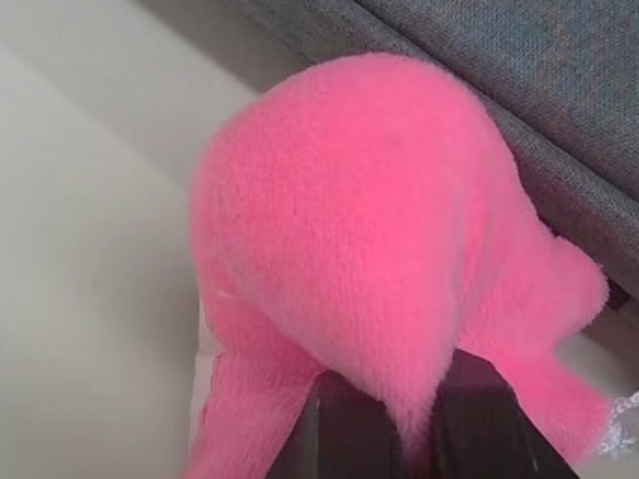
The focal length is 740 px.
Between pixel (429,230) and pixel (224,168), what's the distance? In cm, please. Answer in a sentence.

It's about 2.5 centimetres.

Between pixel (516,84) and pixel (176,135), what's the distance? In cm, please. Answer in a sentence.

It's about 8.1 centimetres.

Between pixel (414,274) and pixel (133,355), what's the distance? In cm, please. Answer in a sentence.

It's about 8.7 centimetres.

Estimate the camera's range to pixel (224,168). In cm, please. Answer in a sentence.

It's roughly 8.7 centimetres from the lens.

